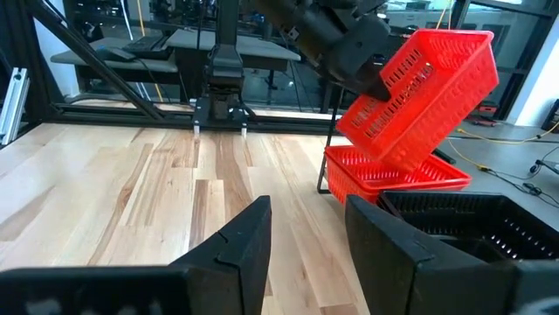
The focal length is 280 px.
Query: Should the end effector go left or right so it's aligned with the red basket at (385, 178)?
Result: right
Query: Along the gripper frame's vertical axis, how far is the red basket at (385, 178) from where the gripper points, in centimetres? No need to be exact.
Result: down: 12 cm
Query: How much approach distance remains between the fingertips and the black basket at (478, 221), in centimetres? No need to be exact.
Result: 17 cm
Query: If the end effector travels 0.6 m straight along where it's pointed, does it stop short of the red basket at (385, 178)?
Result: no
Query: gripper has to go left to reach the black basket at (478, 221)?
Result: no
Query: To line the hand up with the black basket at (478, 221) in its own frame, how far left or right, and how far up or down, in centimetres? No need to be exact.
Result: right: 20 cm, down: 12 cm
